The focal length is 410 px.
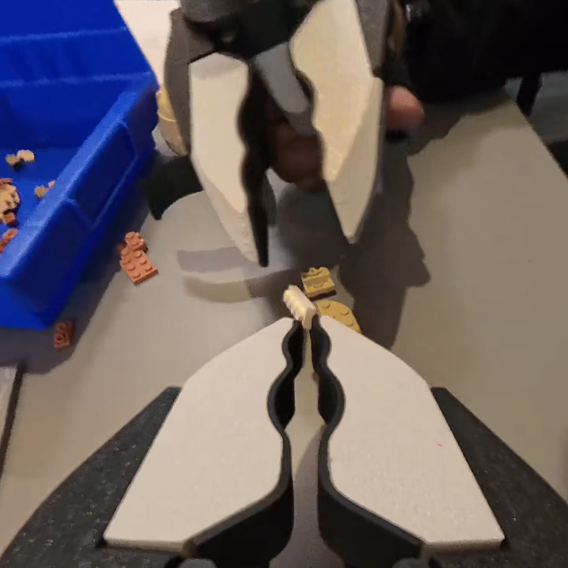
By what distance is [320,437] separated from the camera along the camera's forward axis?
0.172 metres

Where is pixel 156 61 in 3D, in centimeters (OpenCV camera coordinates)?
(-10.5, -18.0, 39.4)

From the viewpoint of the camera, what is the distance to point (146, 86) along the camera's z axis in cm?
32.2

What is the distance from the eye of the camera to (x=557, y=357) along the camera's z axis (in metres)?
0.179

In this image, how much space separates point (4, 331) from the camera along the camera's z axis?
253mm

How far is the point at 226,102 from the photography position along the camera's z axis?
0.181 m

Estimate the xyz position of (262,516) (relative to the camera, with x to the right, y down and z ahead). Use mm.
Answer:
(-3, 40, 62)

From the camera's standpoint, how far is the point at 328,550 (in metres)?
0.140

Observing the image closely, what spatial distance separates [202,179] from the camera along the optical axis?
17.7cm

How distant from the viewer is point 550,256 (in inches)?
8.69

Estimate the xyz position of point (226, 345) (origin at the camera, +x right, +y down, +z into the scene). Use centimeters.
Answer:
(-2.9, 3.6, 21.7)

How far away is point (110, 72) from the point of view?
1.101ft
